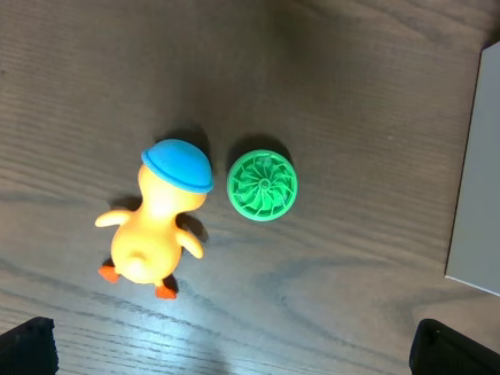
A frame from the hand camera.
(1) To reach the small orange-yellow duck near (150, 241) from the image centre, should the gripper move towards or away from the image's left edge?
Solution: towards
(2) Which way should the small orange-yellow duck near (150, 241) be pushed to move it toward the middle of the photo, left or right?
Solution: right
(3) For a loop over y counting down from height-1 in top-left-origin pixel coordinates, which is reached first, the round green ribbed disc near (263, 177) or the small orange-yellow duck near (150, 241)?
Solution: the small orange-yellow duck
